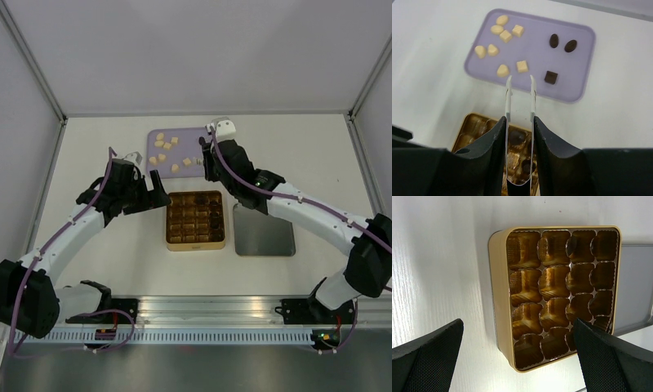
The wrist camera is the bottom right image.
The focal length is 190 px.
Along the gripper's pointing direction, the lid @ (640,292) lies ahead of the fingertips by 19.0cm.
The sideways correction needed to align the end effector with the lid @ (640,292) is 27.2cm right.
